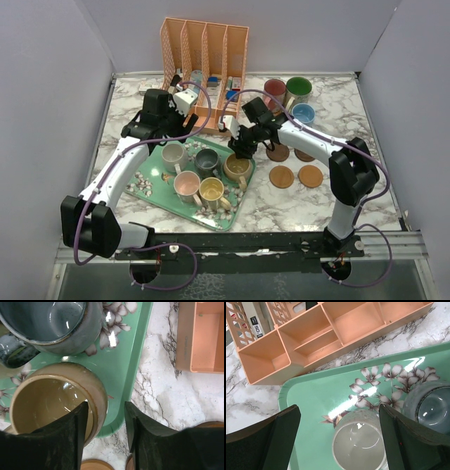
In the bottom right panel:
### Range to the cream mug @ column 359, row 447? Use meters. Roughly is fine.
0.31 m.

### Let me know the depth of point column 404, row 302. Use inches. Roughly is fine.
12 in.

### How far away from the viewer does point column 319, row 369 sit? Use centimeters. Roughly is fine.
34 cm.

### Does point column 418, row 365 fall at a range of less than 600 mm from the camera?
Yes.

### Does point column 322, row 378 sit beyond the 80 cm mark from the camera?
No.

